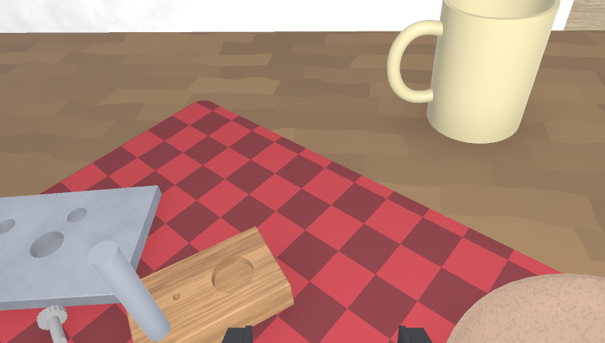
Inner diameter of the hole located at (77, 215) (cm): 1.3 cm
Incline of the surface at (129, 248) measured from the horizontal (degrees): 1 deg
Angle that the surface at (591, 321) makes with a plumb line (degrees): 46 deg
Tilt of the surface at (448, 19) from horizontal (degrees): 90 deg
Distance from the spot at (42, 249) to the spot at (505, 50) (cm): 33.3 cm
